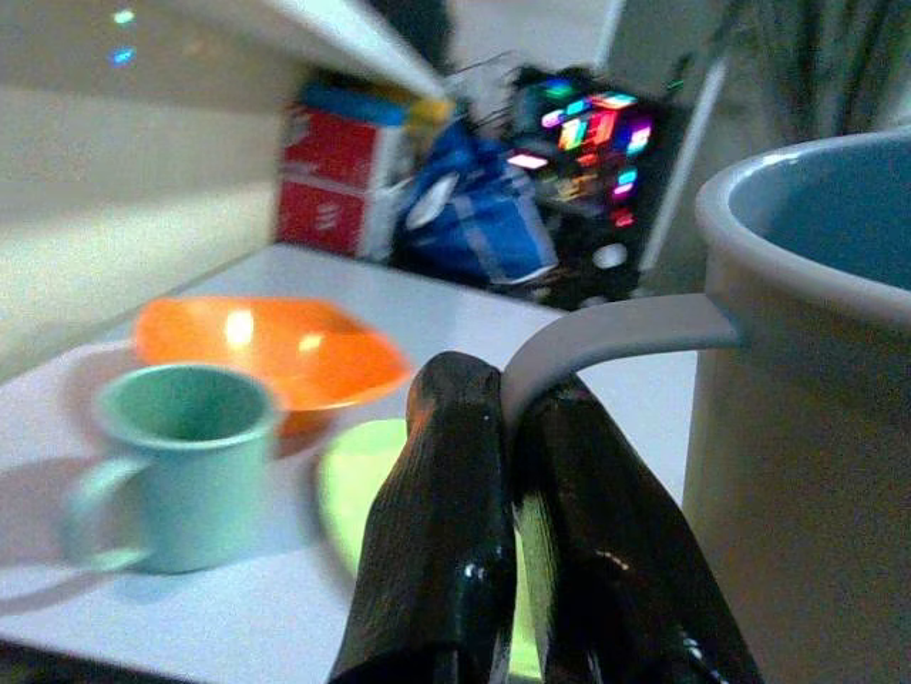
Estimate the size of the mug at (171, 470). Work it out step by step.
Real size ~ 10.4 cm
Endpoints: (151, 570), (193, 363)
Apparent size = sqrt((193 - 151)**2 + (570 - 363)**2) = 211 px
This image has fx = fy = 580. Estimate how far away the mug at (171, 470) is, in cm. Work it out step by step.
Distance from the camera = focal length * real size / apparent size = 580 * 10.4 / 211 = 28.6 cm
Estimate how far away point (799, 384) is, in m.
0.075
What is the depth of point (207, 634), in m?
0.269
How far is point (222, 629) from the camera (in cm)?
27.3
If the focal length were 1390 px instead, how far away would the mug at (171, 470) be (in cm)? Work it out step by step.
Distance from the camera = focal length * real size / apparent size = 1390 * 10.4 / 211 = 68.5 cm
